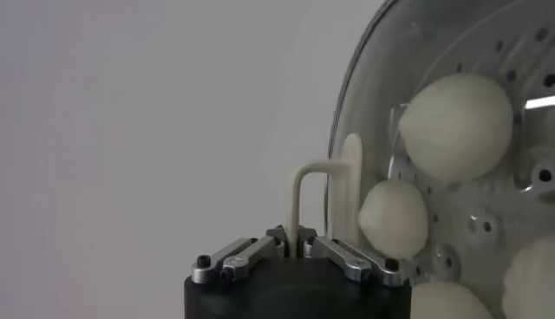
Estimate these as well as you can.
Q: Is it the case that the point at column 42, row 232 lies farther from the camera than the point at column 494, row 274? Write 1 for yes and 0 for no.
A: 1
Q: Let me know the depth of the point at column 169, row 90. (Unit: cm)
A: approx. 50.5 centimeters
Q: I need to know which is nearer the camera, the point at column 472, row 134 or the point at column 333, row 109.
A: the point at column 472, row 134
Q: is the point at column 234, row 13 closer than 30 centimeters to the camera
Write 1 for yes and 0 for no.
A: 0
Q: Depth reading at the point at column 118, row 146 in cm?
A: approx. 51.1 centimeters
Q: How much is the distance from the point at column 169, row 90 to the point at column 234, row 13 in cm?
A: approx. 17.5 centimeters
